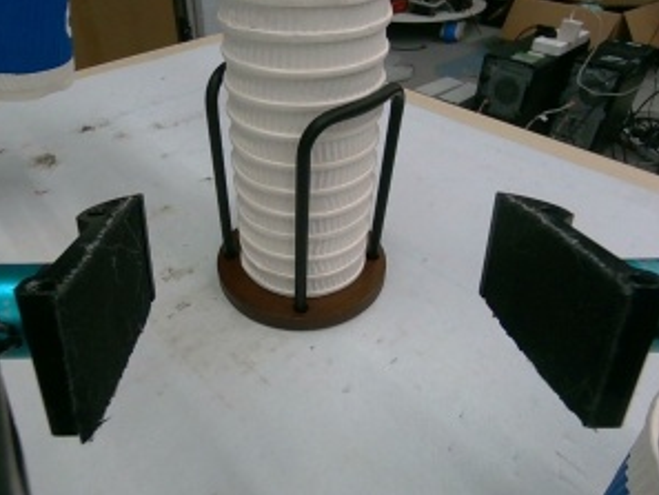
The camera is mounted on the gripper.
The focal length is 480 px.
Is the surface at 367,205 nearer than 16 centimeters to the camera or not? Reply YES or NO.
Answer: NO
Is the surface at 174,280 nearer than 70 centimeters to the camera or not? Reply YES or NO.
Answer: YES
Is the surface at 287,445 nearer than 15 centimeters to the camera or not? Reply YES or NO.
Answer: NO
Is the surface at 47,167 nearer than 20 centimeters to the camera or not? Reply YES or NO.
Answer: NO
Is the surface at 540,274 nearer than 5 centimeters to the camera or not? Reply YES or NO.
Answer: NO
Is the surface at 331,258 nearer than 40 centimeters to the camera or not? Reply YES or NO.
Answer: YES
